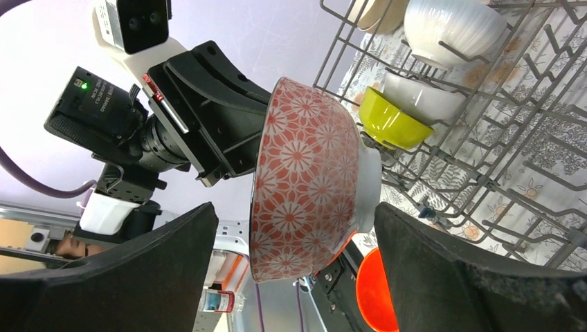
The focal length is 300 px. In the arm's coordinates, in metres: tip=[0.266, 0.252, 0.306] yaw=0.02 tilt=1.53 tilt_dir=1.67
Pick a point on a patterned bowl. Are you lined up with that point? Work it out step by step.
Patterned bowl: at (316, 189)
Going straight down, the gripper lands at: (584, 281)
Error right in the image ≈ 0.024 m (measured parallel to the ground, though from here the point appears left of the landing spot)
Error up in the image ≈ -0.004 m
Image right, in the arm's axes = (cos(yaw), sin(yaw)) = (cos(0.02), sin(0.02)) = (1.000, 0.020)
Image up, in the arm's axes = (-sin(yaw), cos(yaw)) = (-0.020, 1.000)
Move = error right × image right + error up × image up = 0.024 × (1.000, 0.020) + (-0.004) × (-0.020, 1.000) = (0.024, -0.004) m
Goal = tip + move = (0.266, 0.252) + (0.024, -0.004) = (0.290, 0.248) m
Distance to move = √(0.024² + (-0.004)²) = 0.024 m
Lined up (within 0.02 m)? 0.024 ≥ 0.02, so no
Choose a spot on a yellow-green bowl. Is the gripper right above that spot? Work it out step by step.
Yellow-green bowl: at (390, 126)
Going straight down, the gripper lands at: (584, 281)
Error right in the image ≈ -0.071 m
Error up in the image ≈ 0.192 m
Image right, in the arm's axes = (cos(yaw), sin(yaw)) = (cos(0.02), sin(0.02)) = (1.000, 0.020)
Image up, in the arm's axes = (-sin(yaw), cos(yaw)) = (-0.020, 1.000)
Move = error right × image right + error up × image up = -0.071 × (1.000, 0.020) + 0.192 × (-0.020, 1.000) = (-0.075, 0.191) m
Goal = tip + move = (0.266, 0.252) + (-0.075, 0.191) = (0.191, 0.443) m
Distance to move = √((-0.075)² + 0.191²) = 0.205 m
Lined up (within 0.02 m)? 0.205 ≥ 0.02, so no
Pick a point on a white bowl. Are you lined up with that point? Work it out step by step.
White bowl: at (457, 22)
Going straight down, the gripper lands at: (584, 281)
Error right in the image ≈ 0.050 m (measured parallel to the ground, though from here the point appears left of the landing spot)
Error up in the image ≈ 0.248 m
Image right, in the arm's axes = (cos(yaw), sin(yaw)) = (cos(0.02), sin(0.02)) = (1.000, 0.020)
Image up, in the arm's axes = (-sin(yaw), cos(yaw)) = (-0.020, 1.000)
Move = error right × image right + error up × image up = 0.050 × (1.000, 0.020) + 0.248 × (-0.020, 1.000) = (0.045, 0.249) m
Goal = tip + move = (0.266, 0.252) + (0.045, 0.249) = (0.311, 0.501) m
Distance to move = √(0.045² + 0.249²) = 0.253 m
Lined up (within 0.02 m)? 0.253 ≥ 0.02, so no
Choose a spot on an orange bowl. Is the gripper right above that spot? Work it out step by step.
Orange bowl: at (374, 297)
Going straight down, the gripper lands at: (584, 281)
Error right in the image ≈ -0.225 m
Error up in the image ≈ 0.022 m (measured parallel to the ground, though from here the point appears below the landing spot)
Image right, in the arm's axes = (cos(yaw), sin(yaw)) = (cos(0.02), sin(0.02)) = (1.000, 0.020)
Image up, in the arm's axes = (-sin(yaw), cos(yaw)) = (-0.020, 1.000)
Move = error right × image right + error up × image up = -0.225 × (1.000, 0.020) + 0.022 × (-0.020, 1.000) = (-0.225, 0.017) m
Goal = tip + move = (0.266, 0.252) + (-0.225, 0.017) = (0.041, 0.269) m
Distance to move = √((-0.225)² + 0.017²) = 0.226 m
Lined up (within 0.02 m)? 0.226 ≥ 0.02, so no
